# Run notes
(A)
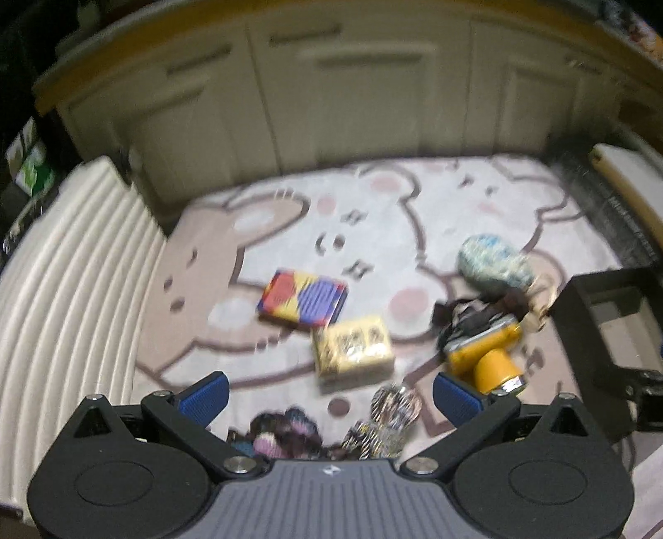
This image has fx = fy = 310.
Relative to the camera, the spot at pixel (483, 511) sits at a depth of 0.050 m.
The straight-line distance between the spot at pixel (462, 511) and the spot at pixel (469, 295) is 0.362 m.
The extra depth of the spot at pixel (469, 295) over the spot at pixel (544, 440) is 0.312 m.
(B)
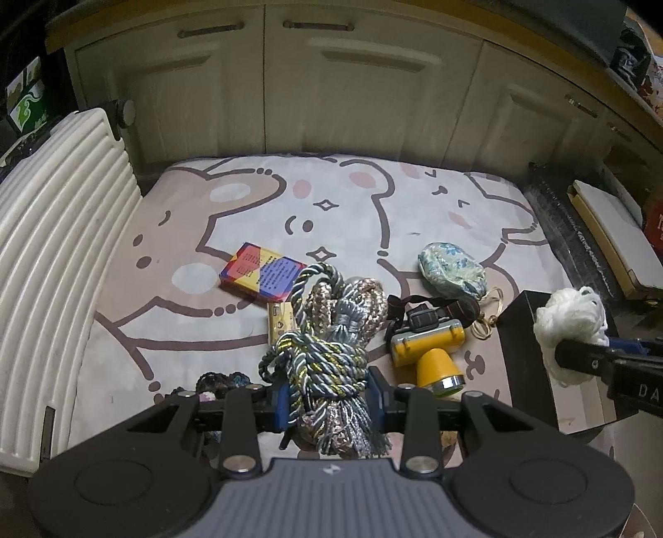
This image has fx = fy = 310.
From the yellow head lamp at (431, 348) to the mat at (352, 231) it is 0.222 m.
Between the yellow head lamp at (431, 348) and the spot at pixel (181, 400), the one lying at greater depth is the yellow head lamp at (431, 348).
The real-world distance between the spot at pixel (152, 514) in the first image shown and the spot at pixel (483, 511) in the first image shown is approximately 0.068 m.
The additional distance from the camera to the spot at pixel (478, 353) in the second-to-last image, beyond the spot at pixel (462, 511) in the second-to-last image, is 0.255 m.
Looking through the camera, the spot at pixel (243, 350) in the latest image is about 0.333 m away.
